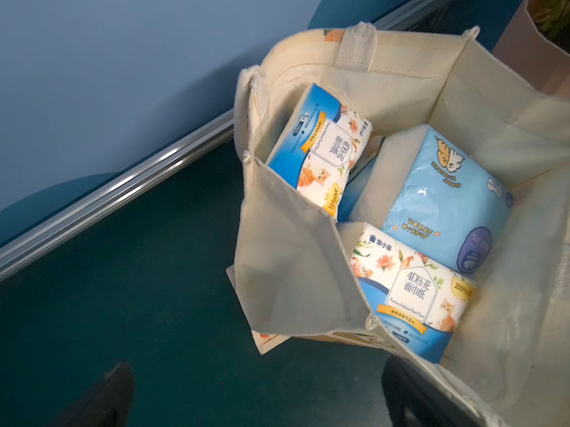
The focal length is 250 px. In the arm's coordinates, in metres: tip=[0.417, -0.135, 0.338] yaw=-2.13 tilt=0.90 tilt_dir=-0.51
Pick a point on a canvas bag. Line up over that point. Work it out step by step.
Canvas bag: at (533, 338)
Where the gripper would land: (269, 340)
Gap right in the picture ≈ 0.204 m
Gap up in the picture ≈ 0.005 m
Picture right, in the arm's axes = (cos(yaw), sin(yaw)) = (cos(-2.13), sin(-2.13)) = (-0.531, -0.848)
Picture up, in the arm's axes = (-sin(yaw), cos(yaw)) = (0.848, -0.531)
Move = gap right × picture right + gap up × picture up = 0.204 × (-0.531, -0.848) + 0.005 × (0.848, -0.531) = (-0.104, -0.176) m
New position = tip + move = (0.417, -0.135) + (-0.104, -0.176) = (0.313, -0.311) m
Distance to move = √((-0.104)² + (-0.176)²) = 0.204 m
Already lined up (within 0.02 m)? 0.204 ≥ 0.02, so no
